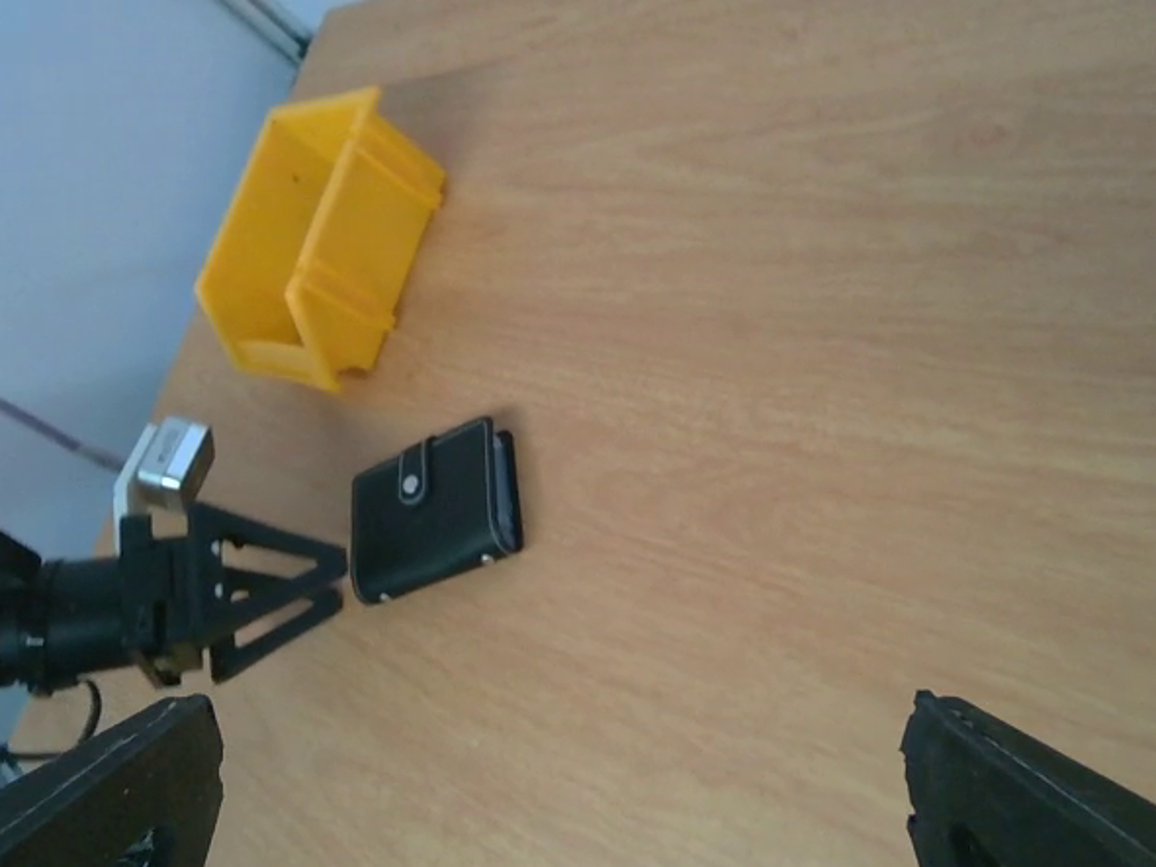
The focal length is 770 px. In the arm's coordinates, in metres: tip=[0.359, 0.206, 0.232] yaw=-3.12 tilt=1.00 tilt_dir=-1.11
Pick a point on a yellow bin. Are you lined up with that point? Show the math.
Yellow bin: pixel (337, 196)
Where the gripper would land, going straight down: (914, 777)
Offset right in the image ≈ -0.245 m
Offset up in the image ≈ 0.315 m
Image right, in the arm's axes = (cos(yaw), sin(yaw)) = (cos(-3.12), sin(-3.12)) = (-1.000, -0.022)
Image up, in the arm's axes = (-sin(yaw), cos(yaw)) = (0.022, -1.000)
Move = offset right × image right + offset up × image up = -0.245 × (-1.000, -0.022) + 0.315 × (0.022, -1.000) = (0.252, -0.310) m
Target = tip + move = (0.359, 0.206) + (0.252, -0.310) = (0.611, -0.104) m
Distance to move = √(0.252² + (-0.310)²) = 0.400 m
Lined up (within 0.02 m)? 0.400 ≥ 0.02, so no
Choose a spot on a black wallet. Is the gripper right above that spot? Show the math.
Black wallet: pixel (437, 513)
Where the gripper would land, going straight down: (914, 777)
Offset right in the image ≈ -0.205 m
Offset up in the image ≈ 0.130 m
Image right, in the arm's axes = (cos(yaw), sin(yaw)) = (cos(-3.12), sin(-3.12)) = (-1.000, -0.022)
Image up, in the arm's axes = (-sin(yaw), cos(yaw)) = (0.022, -1.000)
Move = offset right × image right + offset up × image up = -0.205 × (-1.000, -0.022) + 0.130 × (0.022, -1.000) = (0.208, -0.125) m
Target = tip + move = (0.359, 0.206) + (0.208, -0.125) = (0.567, 0.081) m
Distance to move = √(0.208² + (-0.125)²) = 0.243 m
Lined up (within 0.02 m)? 0.243 ≥ 0.02, so no
